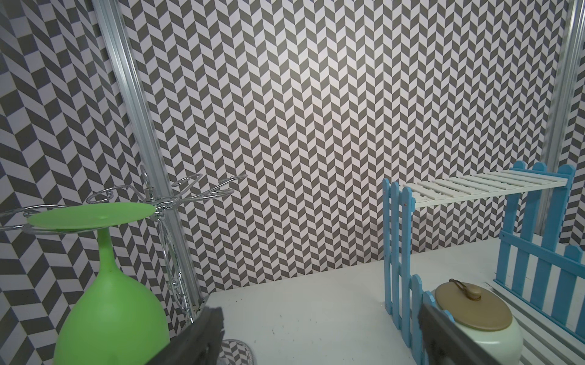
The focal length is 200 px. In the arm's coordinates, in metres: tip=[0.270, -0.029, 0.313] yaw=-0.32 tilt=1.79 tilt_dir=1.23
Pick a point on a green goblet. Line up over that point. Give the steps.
Green goblet: at (111, 316)
Where the gripper would land: below the image
Offset right in the image ≈ -0.186 m
Offset up in the image ≈ 0.072 m
Image right, in the arm's axes = (cos(yaw), sin(yaw)) = (cos(-0.32), sin(-0.32)) = (0.949, -0.315)
Image up, in the arm's axes = (-sin(yaw), cos(yaw)) = (0.315, 0.949)
Move = offset right × image right + offset up × image up = -0.186 × (0.949, -0.315) + 0.072 × (0.315, 0.949) = (-0.154, 0.127) m
Target = tip + move = (0.270, -0.029) + (-0.154, 0.127) = (0.116, 0.098) m
Distance to move = √((-0.154)² + 0.127²) = 0.200 m
Lined up to begin with (within 0.02 m)? 0.200 ≥ 0.02, so no
